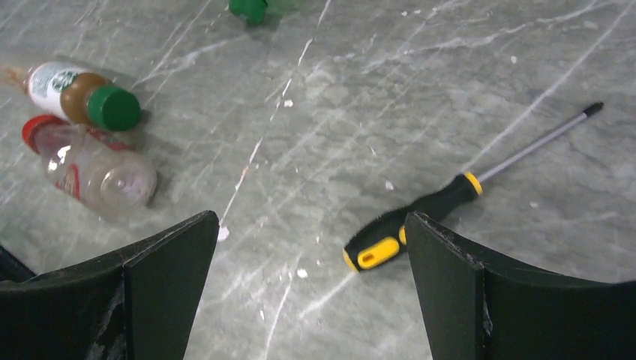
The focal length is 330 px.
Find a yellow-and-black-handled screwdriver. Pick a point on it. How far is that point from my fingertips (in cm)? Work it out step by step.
Where the fingertips would meet: at (311, 219), depth ≈ 14.9 cm
Yellow-and-black-handled screwdriver: at (378, 243), depth ≈ 21.3 cm
Ahead = object depth − fingertip depth = 21.3 − 14.9 = 6.4 cm
Right of the fingertips ≈ 4.1 cm
Down from the fingertips ≈ 2.4 cm
Distance = √(ahead² + right² + down²) = √(6.4² + 4.1² + 2.4²) = 8.0 cm
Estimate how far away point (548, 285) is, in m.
0.061
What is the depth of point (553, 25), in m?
0.236
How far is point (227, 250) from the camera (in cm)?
27.2
